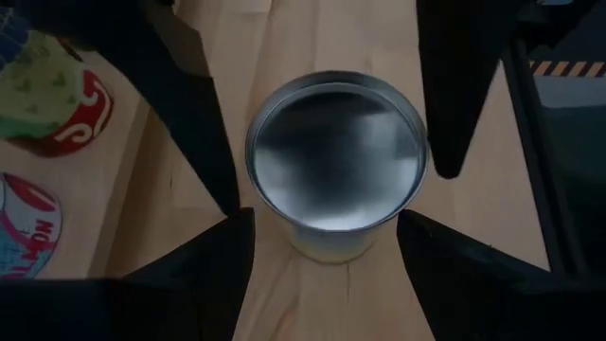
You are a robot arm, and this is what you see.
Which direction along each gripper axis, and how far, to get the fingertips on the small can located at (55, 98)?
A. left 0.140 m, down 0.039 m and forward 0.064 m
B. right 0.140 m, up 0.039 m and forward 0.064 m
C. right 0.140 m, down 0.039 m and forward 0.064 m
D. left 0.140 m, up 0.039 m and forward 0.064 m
D.
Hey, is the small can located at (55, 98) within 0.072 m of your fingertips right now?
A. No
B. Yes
A.
